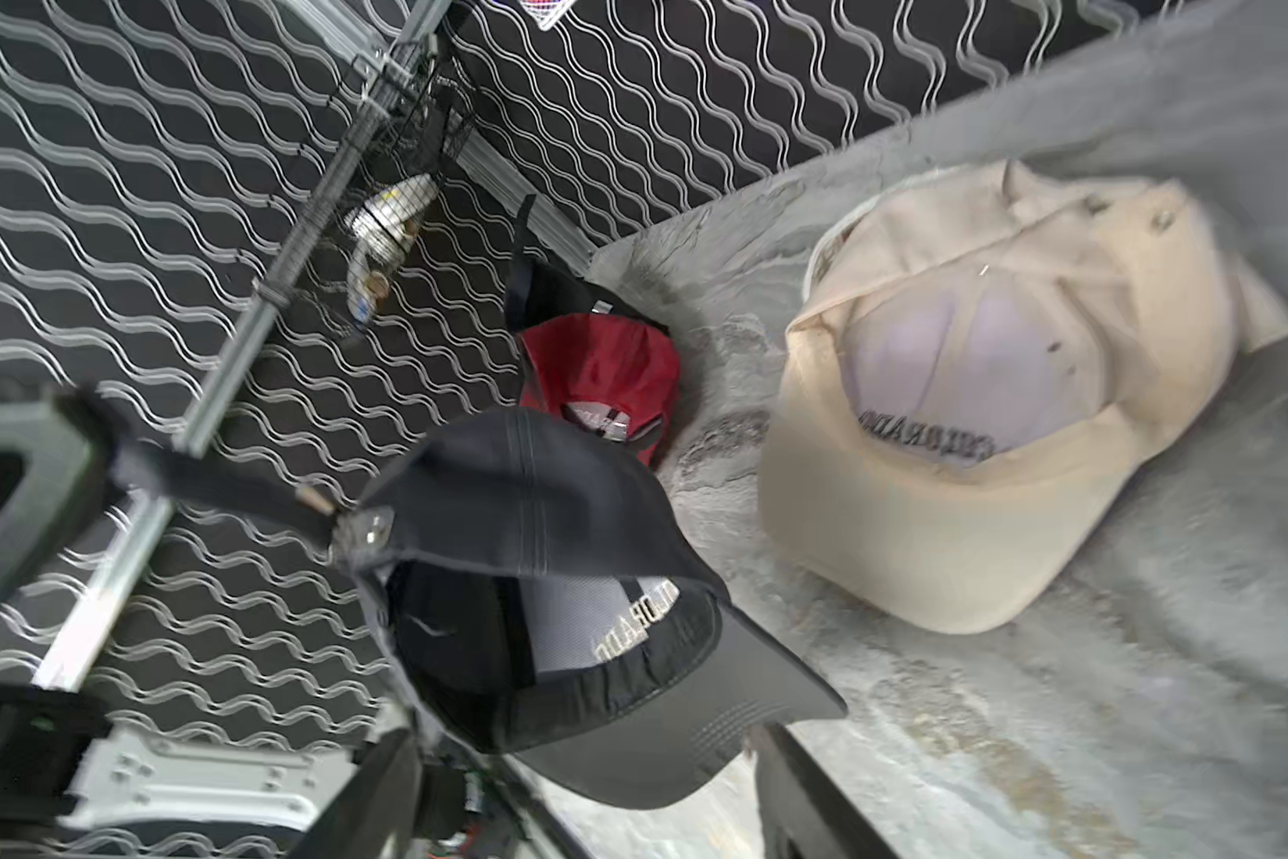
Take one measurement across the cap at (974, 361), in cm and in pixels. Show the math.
Actual size ≈ 22.1 cm
Opposite edges: (834, 227), (1115, 496)
Size in the image = √((1115 - 834)² + (496 - 227)²) = 389 px
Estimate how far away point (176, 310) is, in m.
0.64
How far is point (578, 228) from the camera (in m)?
0.95
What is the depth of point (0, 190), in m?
0.55
